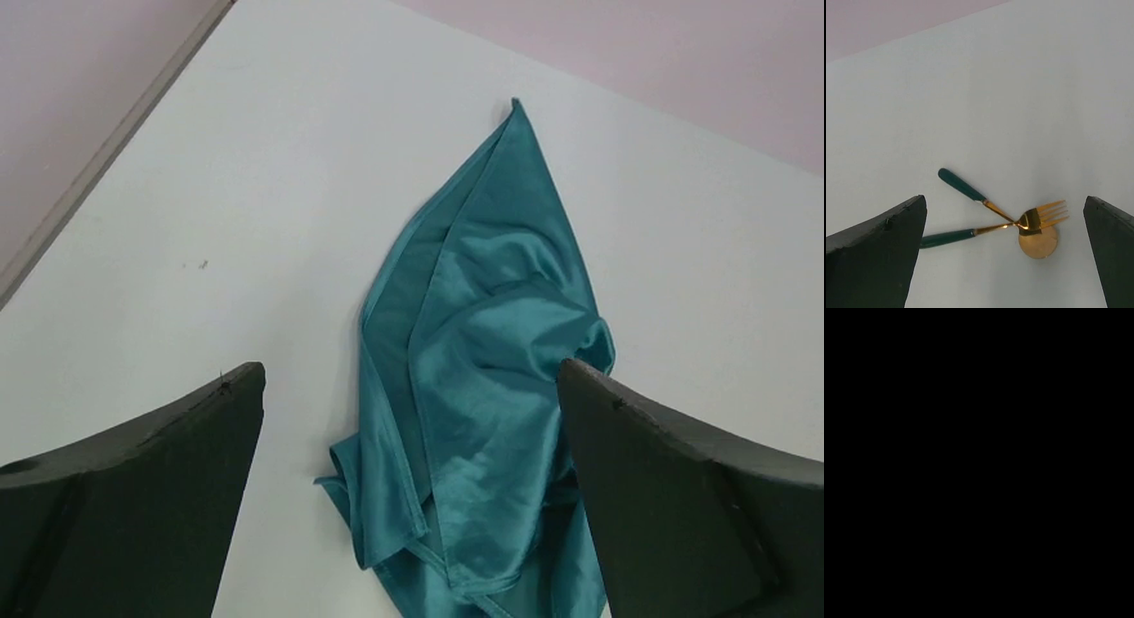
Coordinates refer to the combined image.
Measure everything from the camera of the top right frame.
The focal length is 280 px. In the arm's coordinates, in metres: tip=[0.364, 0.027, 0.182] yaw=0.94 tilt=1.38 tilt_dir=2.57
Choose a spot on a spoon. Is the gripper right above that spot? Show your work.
Spoon: at (1038, 243)
Spot straight below the gripper: (1057, 256)
Error right in the image ≈ -0.016 m
Error up in the image ≈ 0.010 m
Image right, in the arm's axes = (cos(yaw), sin(yaw)) = (cos(0.94), sin(0.94)) = (0.590, 0.808)
Image up, in the arm's axes = (-sin(yaw), cos(yaw)) = (-0.808, 0.590)
Move = error right * image right + error up * image up = -0.016 * (0.590, 0.808) + 0.010 * (-0.808, 0.590) = (-0.018, -0.007) m
Goal = tip + move = (0.364, 0.027) + (-0.018, -0.007) = (0.346, 0.020) m
Length of the move = sqrt((-0.018)^2 + (-0.007)^2) = 0.019 m
Lined up (within 0.02 m)? 0.019 < 0.02, so yes
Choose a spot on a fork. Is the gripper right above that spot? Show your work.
Fork: at (1046, 213)
Spot straight below the gripper: (1057, 256)
Error right in the image ≈ -0.007 m
Error up in the image ≈ 0.043 m
Image right, in the arm's axes = (cos(yaw), sin(yaw)) = (cos(0.94), sin(0.94)) = (0.590, 0.808)
Image up, in the arm's axes = (-sin(yaw), cos(yaw)) = (-0.808, 0.590)
Move = error right * image right + error up * image up = -0.007 * (0.590, 0.808) + 0.043 * (-0.808, 0.590) = (-0.039, 0.020) m
Goal = tip + move = (0.364, 0.027) + (-0.039, 0.020) = (0.325, 0.047) m
Length of the move = sqrt((-0.039)^2 + 0.020^2) = 0.044 m
Lined up (within 0.02 m)? 0.044 >= 0.02, so no
